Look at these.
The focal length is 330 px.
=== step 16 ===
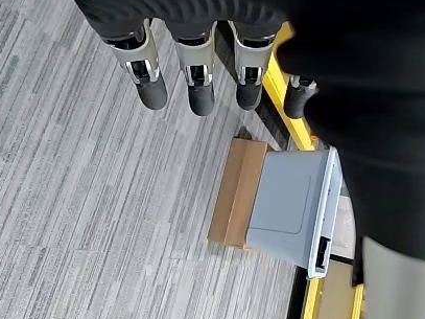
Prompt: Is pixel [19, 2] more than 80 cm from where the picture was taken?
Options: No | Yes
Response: No

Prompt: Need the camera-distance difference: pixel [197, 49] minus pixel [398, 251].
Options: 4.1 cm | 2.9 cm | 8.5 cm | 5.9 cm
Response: 8.5 cm

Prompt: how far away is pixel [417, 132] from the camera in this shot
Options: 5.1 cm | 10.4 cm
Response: 5.1 cm

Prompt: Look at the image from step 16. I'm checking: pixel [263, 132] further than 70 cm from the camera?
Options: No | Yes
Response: Yes

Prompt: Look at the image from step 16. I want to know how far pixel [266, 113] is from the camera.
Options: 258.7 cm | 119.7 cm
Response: 119.7 cm

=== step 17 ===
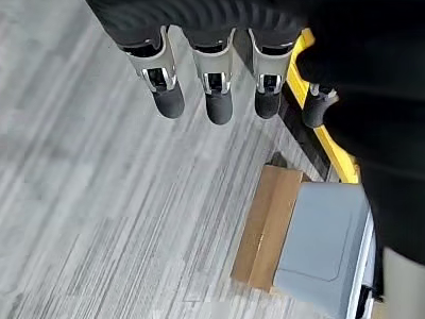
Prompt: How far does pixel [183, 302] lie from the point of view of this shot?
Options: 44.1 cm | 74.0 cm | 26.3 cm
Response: 74.0 cm

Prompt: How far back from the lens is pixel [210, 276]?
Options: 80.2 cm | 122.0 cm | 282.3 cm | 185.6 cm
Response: 80.2 cm

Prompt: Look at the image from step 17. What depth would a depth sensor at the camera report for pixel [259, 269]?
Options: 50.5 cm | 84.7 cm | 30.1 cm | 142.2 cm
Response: 84.7 cm

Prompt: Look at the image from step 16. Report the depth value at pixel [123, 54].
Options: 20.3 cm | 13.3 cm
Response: 13.3 cm

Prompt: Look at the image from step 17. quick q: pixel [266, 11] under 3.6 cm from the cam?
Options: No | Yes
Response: No

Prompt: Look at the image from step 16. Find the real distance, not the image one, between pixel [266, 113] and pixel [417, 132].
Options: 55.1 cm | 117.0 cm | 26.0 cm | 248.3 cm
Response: 117.0 cm

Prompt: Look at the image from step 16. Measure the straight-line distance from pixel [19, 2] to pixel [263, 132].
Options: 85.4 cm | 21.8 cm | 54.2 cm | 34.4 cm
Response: 85.4 cm

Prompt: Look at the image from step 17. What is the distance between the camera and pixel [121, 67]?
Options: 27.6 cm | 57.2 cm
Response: 57.2 cm

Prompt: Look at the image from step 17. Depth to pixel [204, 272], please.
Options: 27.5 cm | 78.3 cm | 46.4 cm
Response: 78.3 cm

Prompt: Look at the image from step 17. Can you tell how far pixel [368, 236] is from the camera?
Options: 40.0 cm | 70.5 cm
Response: 70.5 cm

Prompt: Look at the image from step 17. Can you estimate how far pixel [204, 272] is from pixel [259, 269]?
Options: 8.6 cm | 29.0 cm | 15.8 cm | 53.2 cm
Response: 15.8 cm

